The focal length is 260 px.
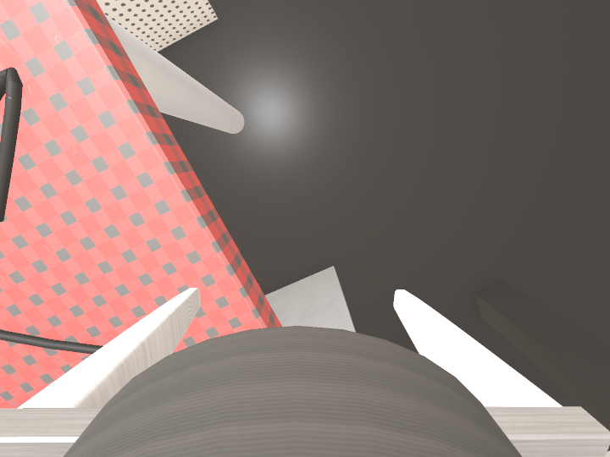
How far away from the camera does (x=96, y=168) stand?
0.146 m

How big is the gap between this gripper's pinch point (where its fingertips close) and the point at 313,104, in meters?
1.031

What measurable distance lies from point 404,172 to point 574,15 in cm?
79.5

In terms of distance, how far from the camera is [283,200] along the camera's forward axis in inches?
43.51

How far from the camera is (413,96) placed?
101.0 cm

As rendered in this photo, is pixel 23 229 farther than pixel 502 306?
No

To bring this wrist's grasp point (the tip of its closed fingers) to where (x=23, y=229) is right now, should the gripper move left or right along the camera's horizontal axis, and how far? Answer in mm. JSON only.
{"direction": "left", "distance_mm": 164}

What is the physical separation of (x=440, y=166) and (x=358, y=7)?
2.178 feet

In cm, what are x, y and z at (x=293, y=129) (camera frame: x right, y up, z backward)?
(-4.5, 39.1, -102.9)

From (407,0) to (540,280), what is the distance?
133.9 cm

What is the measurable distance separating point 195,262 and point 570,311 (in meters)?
1.838

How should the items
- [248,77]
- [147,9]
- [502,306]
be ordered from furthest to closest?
[502,306] > [248,77] > [147,9]

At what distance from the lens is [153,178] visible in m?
0.149

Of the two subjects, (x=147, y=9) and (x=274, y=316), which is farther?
(x=147, y=9)

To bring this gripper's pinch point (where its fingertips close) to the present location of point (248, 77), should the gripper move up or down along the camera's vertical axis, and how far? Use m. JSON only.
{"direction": "up", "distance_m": 0.592}

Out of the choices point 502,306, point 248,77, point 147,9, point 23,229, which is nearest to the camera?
point 23,229

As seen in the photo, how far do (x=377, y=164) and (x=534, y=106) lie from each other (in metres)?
0.646

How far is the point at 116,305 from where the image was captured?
17.0 centimetres

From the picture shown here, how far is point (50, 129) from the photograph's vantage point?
0.460ft

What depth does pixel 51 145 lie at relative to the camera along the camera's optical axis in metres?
0.142

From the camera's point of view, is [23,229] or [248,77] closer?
[23,229]

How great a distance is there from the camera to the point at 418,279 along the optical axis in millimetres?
1228

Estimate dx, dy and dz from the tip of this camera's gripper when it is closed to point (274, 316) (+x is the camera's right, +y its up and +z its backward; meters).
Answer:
(-0.021, -0.040, -0.095)

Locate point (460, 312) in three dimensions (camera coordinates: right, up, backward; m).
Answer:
(0.764, -0.414, -1.285)

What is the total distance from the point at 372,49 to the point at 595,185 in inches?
44.21

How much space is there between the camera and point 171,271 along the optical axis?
0.165m

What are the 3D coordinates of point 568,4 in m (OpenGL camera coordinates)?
(0.949, 0.806, -0.941)
